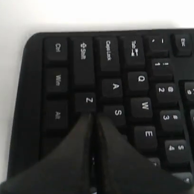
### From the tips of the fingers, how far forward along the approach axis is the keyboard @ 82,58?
2.4 in.

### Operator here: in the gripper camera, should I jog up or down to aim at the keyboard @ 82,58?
Up.

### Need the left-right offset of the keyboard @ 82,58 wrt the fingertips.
Left: 0.3 in.

